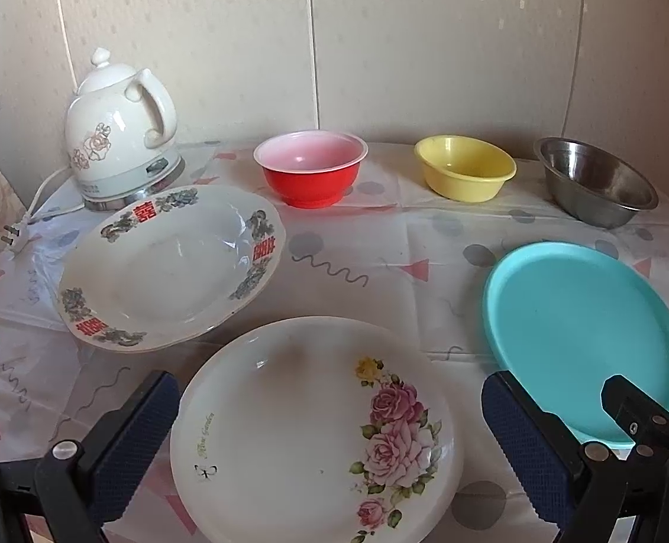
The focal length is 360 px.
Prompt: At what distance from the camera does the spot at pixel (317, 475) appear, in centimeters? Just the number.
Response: 17.0

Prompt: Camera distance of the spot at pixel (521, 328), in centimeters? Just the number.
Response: 23.4

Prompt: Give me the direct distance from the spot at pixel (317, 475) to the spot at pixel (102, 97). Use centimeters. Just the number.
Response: 41.6

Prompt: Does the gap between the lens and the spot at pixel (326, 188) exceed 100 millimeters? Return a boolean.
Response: true

